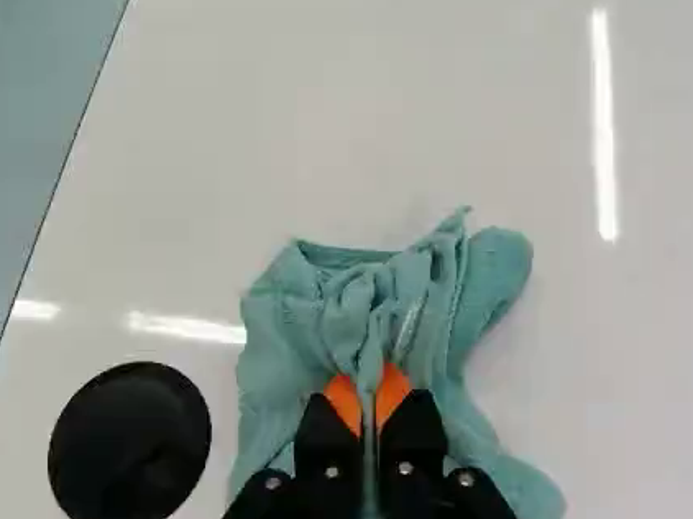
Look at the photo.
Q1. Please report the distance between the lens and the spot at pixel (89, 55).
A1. roughly 148.2 cm

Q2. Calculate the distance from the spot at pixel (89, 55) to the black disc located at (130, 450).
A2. roughly 168.9 cm

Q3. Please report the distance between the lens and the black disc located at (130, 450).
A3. roughly 20.3 cm

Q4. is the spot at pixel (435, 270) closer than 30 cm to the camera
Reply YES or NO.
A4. YES

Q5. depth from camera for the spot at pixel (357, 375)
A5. roughly 15.7 cm

